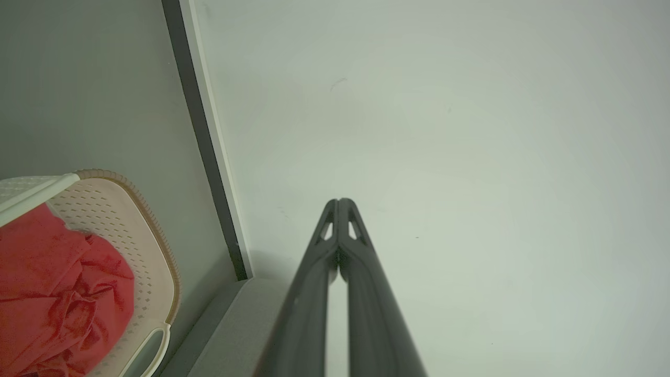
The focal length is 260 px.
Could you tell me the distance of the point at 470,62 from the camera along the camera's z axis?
0.277 meters

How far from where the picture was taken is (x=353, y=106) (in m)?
0.335

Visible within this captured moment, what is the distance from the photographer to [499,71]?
0.273 metres

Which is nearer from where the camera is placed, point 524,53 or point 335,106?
point 524,53

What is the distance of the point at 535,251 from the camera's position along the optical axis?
13.62 inches

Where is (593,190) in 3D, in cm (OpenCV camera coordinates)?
(31.3, -1.3, 29.4)

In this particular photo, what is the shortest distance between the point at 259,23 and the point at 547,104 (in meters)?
0.361

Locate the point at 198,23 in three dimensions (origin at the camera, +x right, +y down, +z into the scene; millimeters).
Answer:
(-194, -252, 348)

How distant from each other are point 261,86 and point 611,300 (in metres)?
0.588

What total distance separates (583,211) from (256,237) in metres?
0.505

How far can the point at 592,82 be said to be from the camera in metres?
0.253

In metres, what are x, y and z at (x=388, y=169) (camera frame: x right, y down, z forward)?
(0.074, -0.044, 0.358)

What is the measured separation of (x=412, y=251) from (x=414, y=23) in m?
0.305

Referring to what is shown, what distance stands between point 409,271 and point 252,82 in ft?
1.235

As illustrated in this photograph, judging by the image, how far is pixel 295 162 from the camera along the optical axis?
394mm

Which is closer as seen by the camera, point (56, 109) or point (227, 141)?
point (56, 109)

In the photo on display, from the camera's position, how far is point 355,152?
0.361m

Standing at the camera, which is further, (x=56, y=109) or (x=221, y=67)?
(x=221, y=67)

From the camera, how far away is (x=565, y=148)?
285 mm

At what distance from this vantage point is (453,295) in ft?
1.363

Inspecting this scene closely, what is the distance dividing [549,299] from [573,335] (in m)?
0.088
